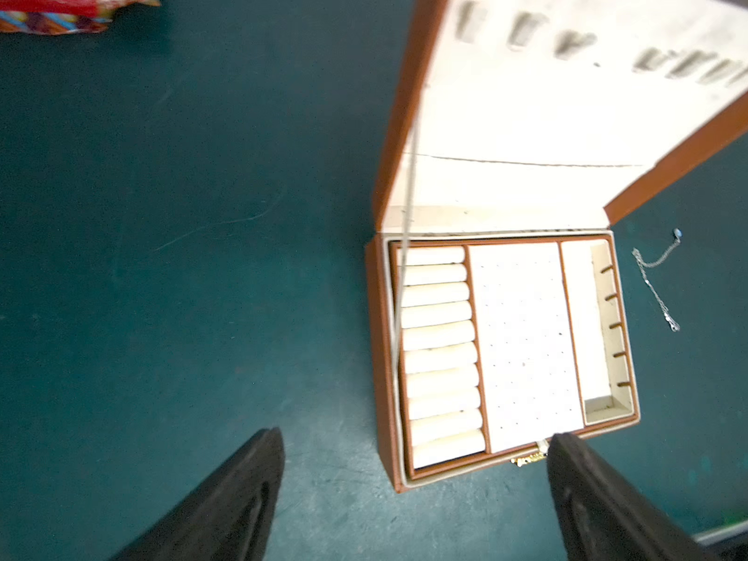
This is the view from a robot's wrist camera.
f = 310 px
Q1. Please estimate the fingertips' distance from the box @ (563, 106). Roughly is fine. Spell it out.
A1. Nineteen centimetres.

